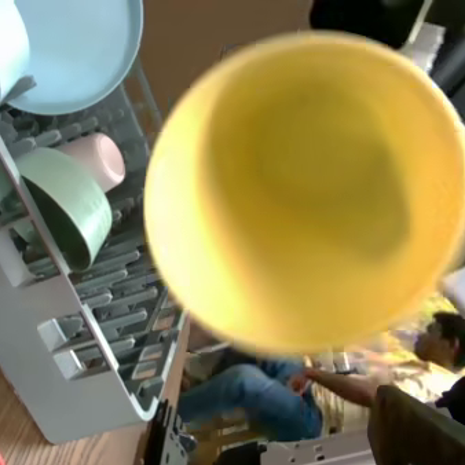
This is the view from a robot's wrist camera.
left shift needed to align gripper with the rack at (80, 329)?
yes
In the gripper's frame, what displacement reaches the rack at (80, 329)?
7.5 centimetres left; 15.8 centimetres down; 24.2 centimetres forward
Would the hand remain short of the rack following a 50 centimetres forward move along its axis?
no
